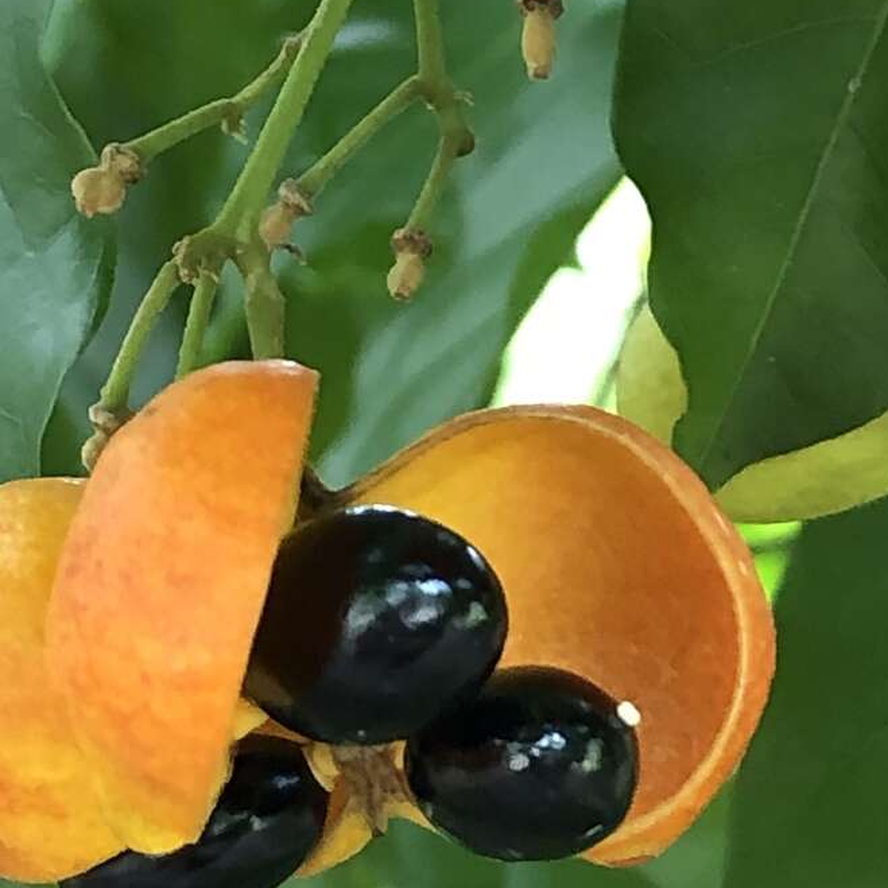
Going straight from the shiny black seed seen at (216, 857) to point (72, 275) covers 3.7 centimetres.
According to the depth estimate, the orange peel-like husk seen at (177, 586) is 17.0 centimetres from the camera.
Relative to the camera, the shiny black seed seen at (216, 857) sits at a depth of 18.2 centimetres.
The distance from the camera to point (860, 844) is 24.2 centimetres.
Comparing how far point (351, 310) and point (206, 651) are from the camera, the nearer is point (206, 651).
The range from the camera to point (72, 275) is 19.8 centimetres.
